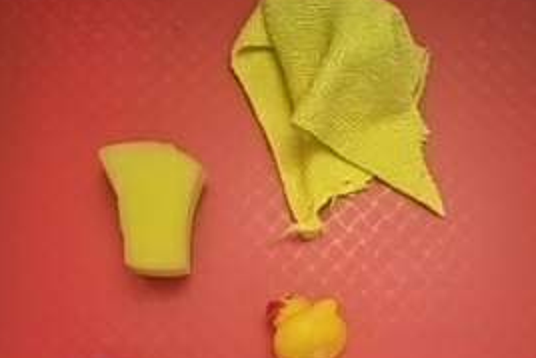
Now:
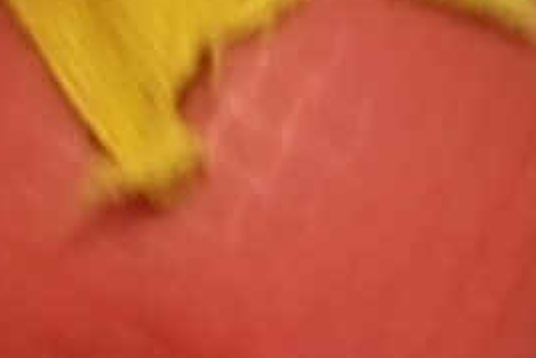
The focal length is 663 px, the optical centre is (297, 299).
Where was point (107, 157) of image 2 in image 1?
[295, 222]
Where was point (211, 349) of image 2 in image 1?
[308, 286]
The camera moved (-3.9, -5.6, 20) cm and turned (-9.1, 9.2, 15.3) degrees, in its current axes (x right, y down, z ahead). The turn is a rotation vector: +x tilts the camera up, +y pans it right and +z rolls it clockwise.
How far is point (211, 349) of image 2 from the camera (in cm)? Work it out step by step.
Same point in image 1: (308, 286)
Lens distortion: small
Corrected for the turn = (308, 286) rotated by (9.1, -9.2, -15.3) degrees = (183, 192)
Parallax in y = 192 - 349 = -157 px
Pixels from centre = 192 - 299 = -107 px
Depth = (focal length * move down - pixels from centre * move ahead) / parallax = (663 * (-5.6) - (-107) * 20) / (-157) = (-3712.8 - (-2140)) / (-157) = -1572.8 / (-157) = 10.0 cm
